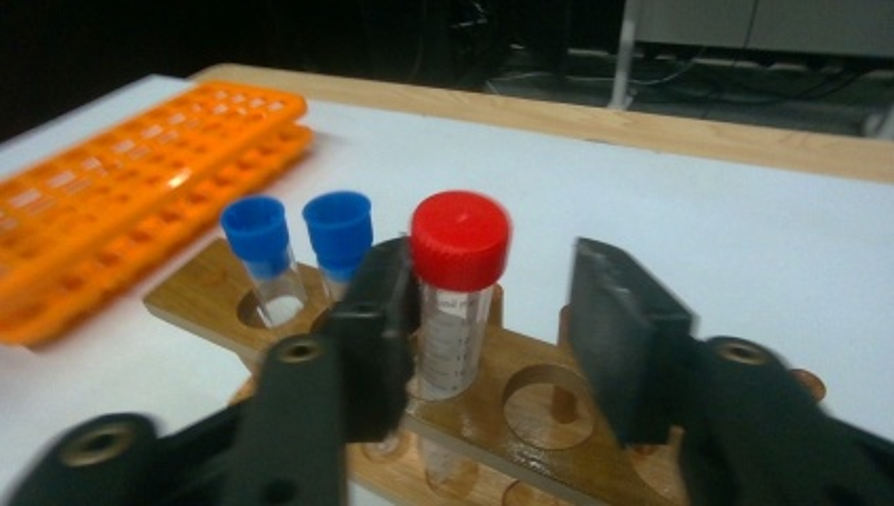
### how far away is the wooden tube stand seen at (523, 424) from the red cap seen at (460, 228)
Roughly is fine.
approximately 6 cm

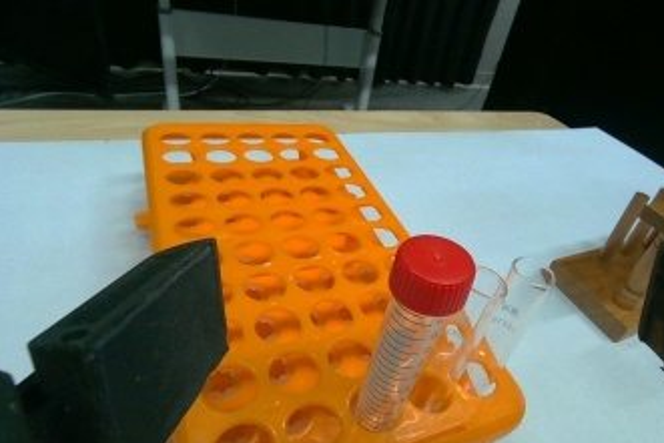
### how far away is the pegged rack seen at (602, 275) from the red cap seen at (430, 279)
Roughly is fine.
approximately 25 cm

